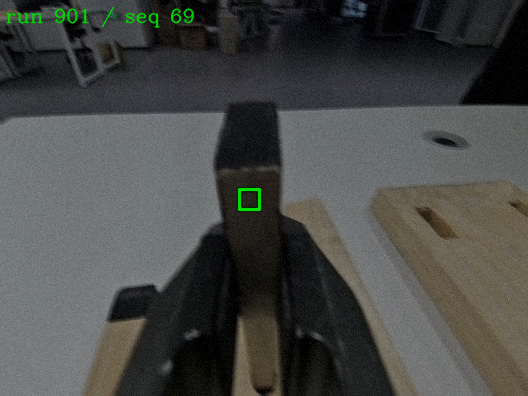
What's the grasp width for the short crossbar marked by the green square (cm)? 1.3cm
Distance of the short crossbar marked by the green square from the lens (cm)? 5.7cm
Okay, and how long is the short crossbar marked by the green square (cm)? 8.8cm
